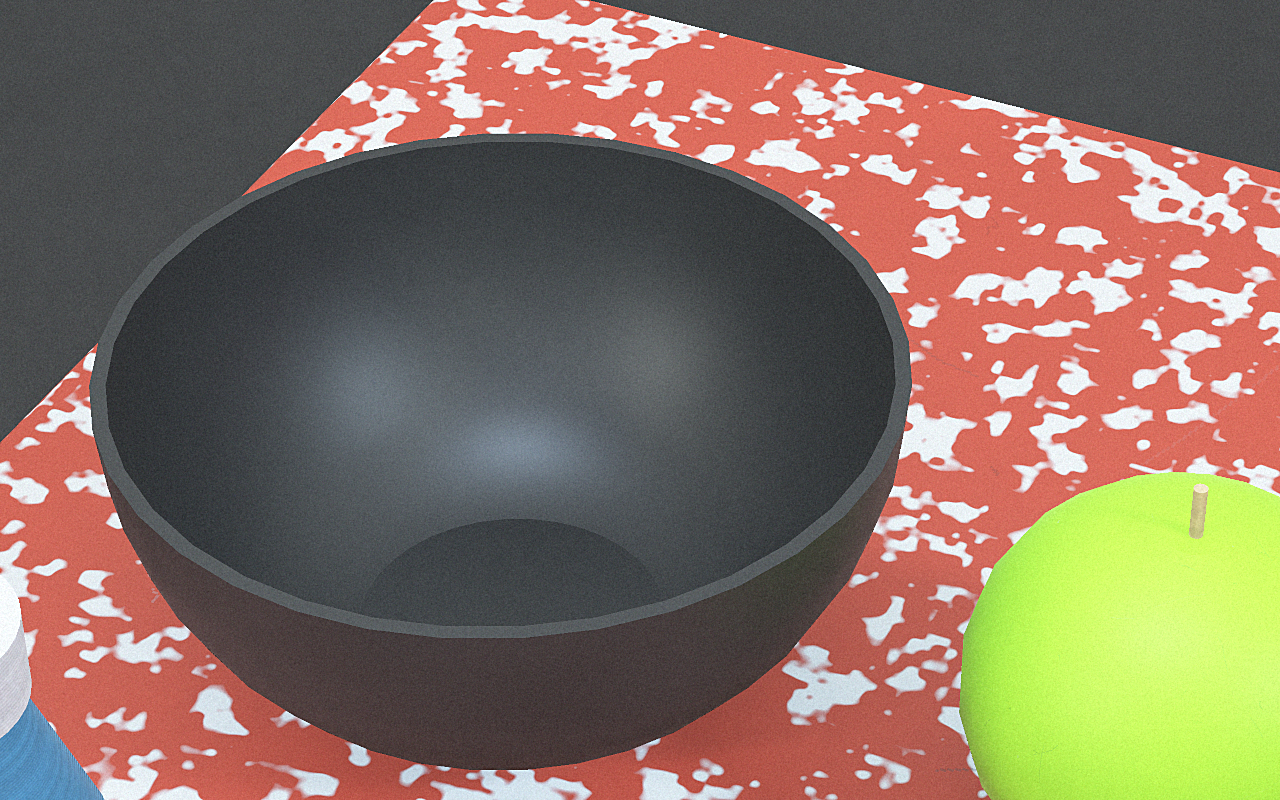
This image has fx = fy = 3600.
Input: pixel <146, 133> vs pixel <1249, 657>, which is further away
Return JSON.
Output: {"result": "pixel <146, 133>"}
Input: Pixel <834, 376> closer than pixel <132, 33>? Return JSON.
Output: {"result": true}
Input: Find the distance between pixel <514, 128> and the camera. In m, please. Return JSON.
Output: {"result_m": 0.843}
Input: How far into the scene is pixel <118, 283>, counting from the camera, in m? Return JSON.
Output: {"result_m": 2.378}
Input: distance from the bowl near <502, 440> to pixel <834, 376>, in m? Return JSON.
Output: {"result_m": 0.076}
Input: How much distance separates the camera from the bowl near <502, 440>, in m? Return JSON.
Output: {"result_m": 0.734}
